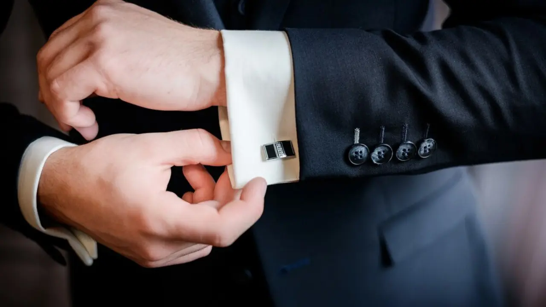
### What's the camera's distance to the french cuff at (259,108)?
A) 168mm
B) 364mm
B) 364mm

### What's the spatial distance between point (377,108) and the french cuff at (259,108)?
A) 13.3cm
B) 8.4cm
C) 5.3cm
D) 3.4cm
B) 8.4cm

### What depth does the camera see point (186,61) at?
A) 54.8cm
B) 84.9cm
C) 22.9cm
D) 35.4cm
D) 35.4cm

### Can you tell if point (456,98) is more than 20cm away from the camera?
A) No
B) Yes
B) Yes

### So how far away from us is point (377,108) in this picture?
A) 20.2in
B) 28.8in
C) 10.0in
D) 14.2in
D) 14.2in

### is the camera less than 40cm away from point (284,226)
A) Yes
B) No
B) No

